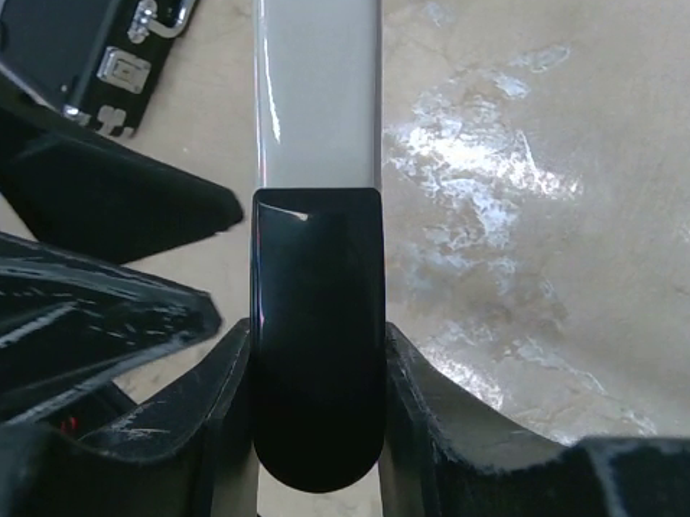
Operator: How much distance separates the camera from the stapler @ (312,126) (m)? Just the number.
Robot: 0.113
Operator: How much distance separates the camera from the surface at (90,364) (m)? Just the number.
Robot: 0.147
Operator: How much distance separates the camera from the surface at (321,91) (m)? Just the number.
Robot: 0.112
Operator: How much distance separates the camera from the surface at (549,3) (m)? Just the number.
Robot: 0.306
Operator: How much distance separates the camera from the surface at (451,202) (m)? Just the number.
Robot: 0.326
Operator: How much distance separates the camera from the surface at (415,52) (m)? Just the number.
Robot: 0.349
